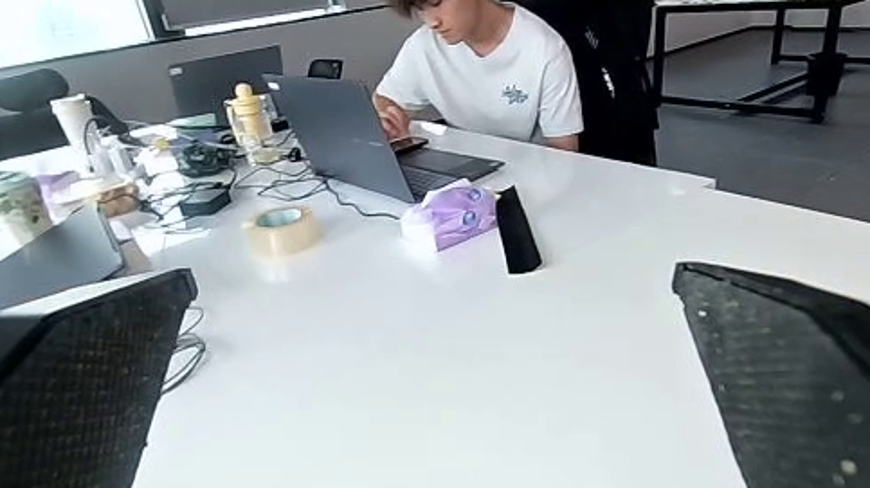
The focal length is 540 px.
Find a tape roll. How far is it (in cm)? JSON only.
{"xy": [280, 231], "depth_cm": 83.4}
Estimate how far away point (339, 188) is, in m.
1.098
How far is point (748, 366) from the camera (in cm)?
7.7
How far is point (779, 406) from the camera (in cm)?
7.0
